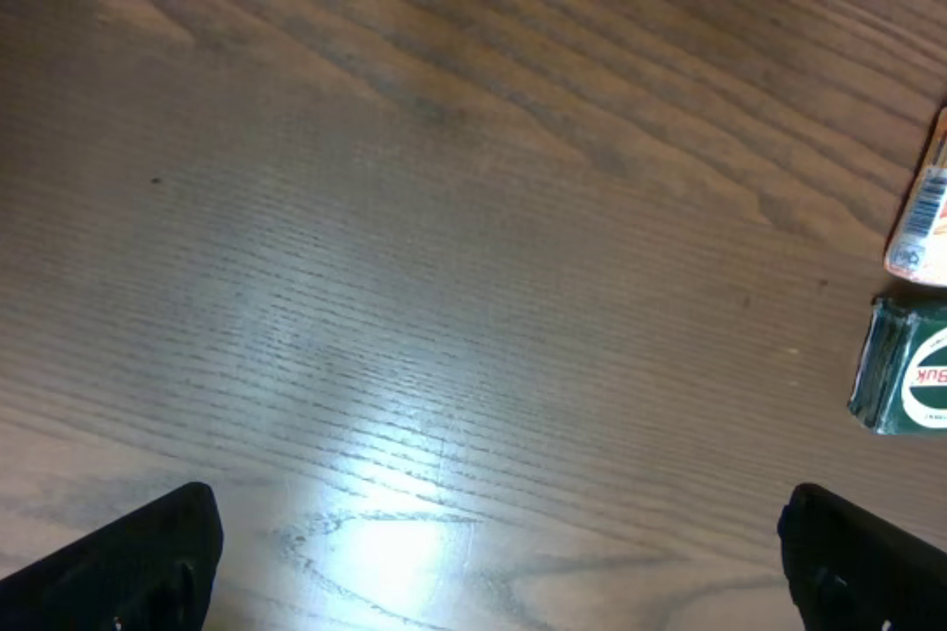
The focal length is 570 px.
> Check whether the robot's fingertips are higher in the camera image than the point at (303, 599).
yes
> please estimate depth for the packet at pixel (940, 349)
about 259 millimetres
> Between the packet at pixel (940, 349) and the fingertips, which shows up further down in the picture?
the fingertips
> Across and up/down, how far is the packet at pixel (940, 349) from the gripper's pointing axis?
205 millimetres to the right and 55 millimetres down
